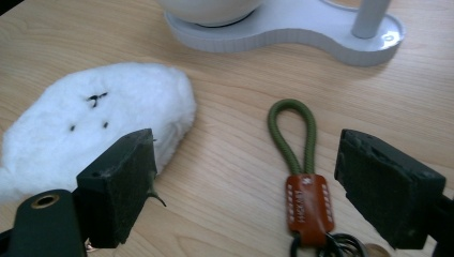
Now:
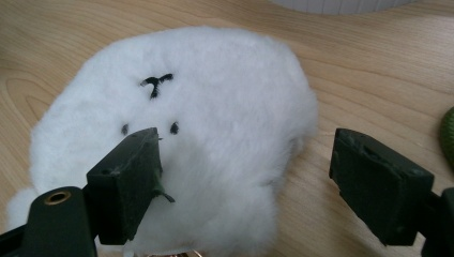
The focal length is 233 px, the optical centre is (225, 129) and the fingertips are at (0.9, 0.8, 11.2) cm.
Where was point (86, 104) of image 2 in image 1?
[45, 114]
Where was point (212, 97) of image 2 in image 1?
[128, 103]
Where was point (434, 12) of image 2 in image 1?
[277, 51]
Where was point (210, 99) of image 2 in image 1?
[127, 104]
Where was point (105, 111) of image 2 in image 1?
[59, 117]
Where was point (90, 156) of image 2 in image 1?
[47, 145]
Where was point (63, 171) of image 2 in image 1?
[27, 154]
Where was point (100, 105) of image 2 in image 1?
[55, 114]
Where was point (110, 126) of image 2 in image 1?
[62, 126]
